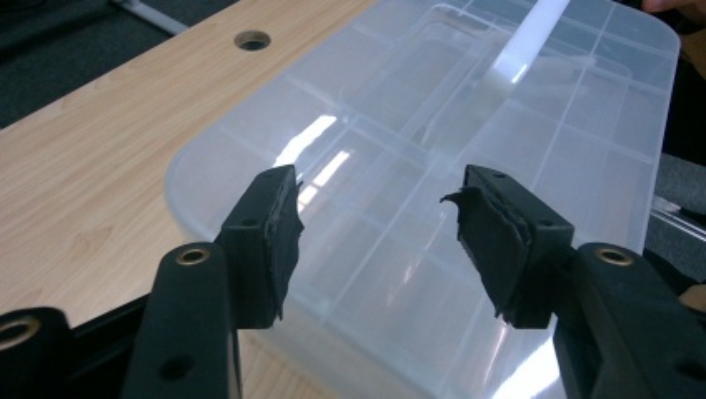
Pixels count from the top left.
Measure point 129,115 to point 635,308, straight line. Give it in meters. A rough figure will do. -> Around 0.46 m.
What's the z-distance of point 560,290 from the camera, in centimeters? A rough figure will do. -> The depth is 8 cm.
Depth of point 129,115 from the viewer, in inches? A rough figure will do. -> Around 16 in.
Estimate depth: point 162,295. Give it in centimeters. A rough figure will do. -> Close to 6 cm.
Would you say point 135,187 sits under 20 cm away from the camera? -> No.
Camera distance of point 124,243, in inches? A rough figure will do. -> Estimated at 12 in.
